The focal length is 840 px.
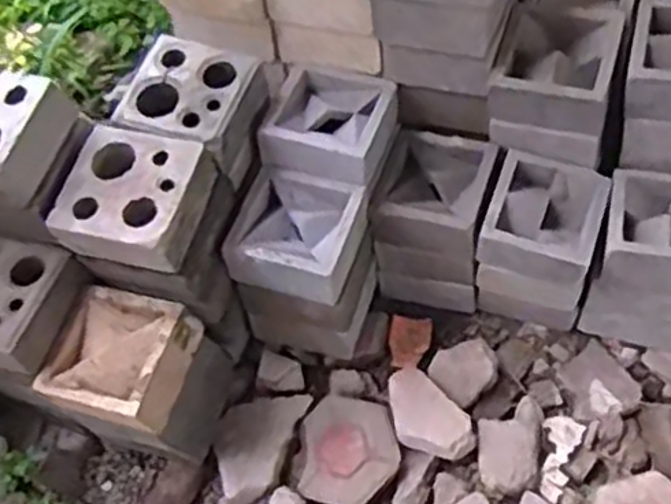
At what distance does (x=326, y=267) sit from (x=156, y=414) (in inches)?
14.25

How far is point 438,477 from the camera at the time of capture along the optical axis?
1.512 metres

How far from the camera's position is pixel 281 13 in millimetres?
1482

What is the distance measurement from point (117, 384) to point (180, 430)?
24.3 centimetres

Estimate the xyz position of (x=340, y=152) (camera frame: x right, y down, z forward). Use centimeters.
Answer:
(0.9, -17.0, 144.1)

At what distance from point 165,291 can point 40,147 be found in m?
0.287

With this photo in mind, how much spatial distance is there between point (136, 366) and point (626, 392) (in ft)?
2.999

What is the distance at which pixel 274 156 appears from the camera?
148.8 cm

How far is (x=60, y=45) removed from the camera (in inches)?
78.23

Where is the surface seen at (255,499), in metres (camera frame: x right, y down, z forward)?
(-0.143, 0.446, 1.515)

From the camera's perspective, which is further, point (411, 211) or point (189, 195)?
point (411, 211)

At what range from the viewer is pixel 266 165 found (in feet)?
4.875

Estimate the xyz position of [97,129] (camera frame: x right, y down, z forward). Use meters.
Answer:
(-0.374, -0.193, 1.354)

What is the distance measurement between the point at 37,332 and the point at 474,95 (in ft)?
2.733

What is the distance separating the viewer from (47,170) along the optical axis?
132.6 cm

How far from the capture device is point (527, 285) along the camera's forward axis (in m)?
1.555

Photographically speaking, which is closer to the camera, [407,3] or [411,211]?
[407,3]

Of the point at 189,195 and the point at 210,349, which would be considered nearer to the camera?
the point at 189,195

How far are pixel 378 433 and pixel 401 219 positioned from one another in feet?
1.299

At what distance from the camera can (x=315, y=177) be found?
148.1 cm

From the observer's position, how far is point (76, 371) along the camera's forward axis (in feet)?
4.427
